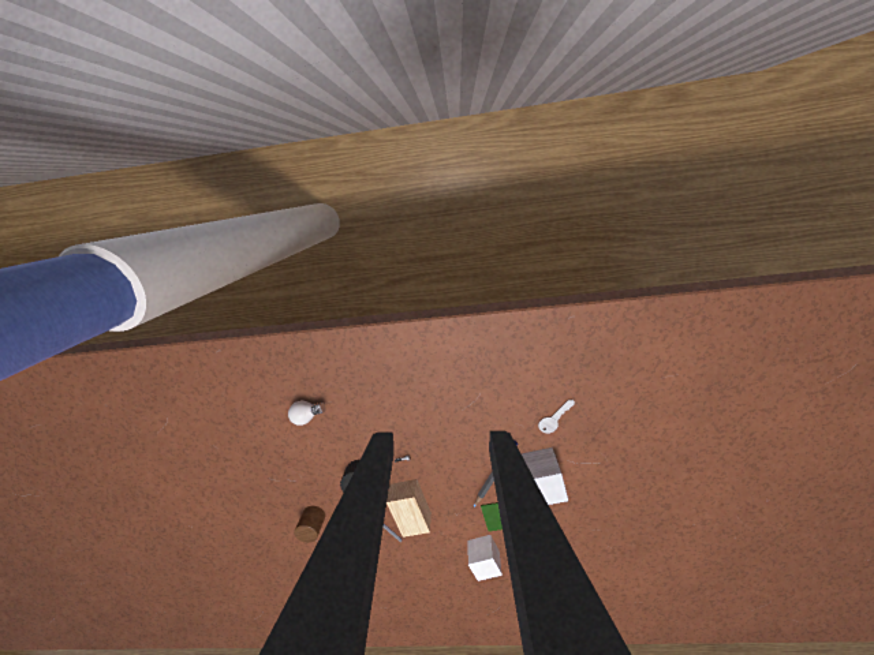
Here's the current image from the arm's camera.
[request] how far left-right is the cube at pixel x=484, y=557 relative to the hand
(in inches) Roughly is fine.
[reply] 2 inches to the right, approximately.
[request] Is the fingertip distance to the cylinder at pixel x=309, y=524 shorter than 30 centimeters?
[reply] nope
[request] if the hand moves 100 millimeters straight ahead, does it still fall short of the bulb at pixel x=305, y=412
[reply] yep
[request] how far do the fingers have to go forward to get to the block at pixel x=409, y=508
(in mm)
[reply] That'd be 218 millimeters.
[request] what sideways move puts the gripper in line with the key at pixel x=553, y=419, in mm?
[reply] I'd say 130 millimeters to the right.
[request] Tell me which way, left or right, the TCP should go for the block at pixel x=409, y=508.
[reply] Left for the block at pixel x=409, y=508.
